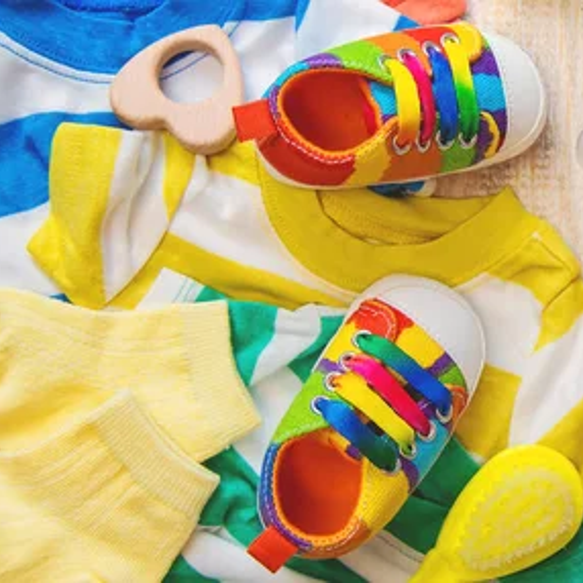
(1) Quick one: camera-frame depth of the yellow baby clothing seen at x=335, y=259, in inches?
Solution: 28.5 inches
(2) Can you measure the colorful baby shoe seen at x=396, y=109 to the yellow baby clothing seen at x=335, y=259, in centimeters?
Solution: 7.2 centimeters
